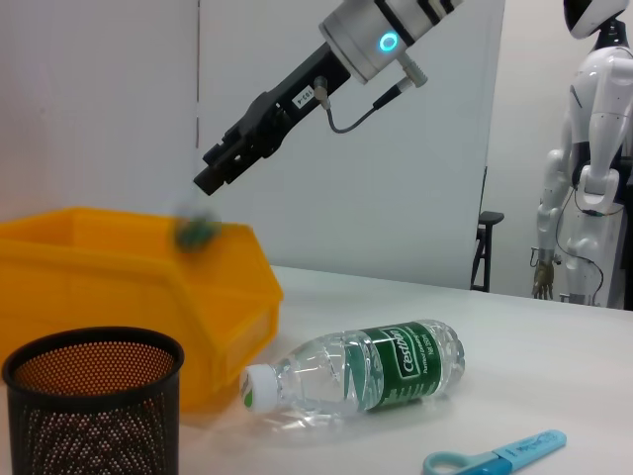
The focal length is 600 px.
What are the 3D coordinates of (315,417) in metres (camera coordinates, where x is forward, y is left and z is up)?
(0.450, -0.004, -0.132)

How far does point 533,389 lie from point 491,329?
0.141 m

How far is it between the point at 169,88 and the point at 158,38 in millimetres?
63

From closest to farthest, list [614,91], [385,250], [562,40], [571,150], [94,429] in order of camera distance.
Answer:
[94,429] < [385,250] < [614,91] < [571,150] < [562,40]

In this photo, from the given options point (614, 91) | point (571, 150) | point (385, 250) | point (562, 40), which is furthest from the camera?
point (562, 40)

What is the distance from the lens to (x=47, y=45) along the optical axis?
0.535 metres

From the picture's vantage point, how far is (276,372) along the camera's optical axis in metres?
0.420

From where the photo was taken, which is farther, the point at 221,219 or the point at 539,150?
the point at 539,150

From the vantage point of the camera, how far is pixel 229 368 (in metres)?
0.430

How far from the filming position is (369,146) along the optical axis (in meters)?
0.812

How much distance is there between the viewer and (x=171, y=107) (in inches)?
30.42

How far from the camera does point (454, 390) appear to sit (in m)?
0.505

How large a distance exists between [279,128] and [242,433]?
0.254 meters

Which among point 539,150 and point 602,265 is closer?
point 602,265

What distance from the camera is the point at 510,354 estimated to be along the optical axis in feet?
1.918

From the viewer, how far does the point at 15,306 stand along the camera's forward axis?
0.451m

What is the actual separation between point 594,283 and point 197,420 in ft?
5.318

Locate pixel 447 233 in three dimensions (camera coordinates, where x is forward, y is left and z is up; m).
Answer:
(0.815, -0.186, 0.009)

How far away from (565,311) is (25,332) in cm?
58.0

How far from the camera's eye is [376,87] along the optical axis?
0.797 metres

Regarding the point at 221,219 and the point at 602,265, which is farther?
the point at 602,265

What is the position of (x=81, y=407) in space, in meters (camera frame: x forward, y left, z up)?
(0.257, 0.096, -0.071)

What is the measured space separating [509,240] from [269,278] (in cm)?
235.7
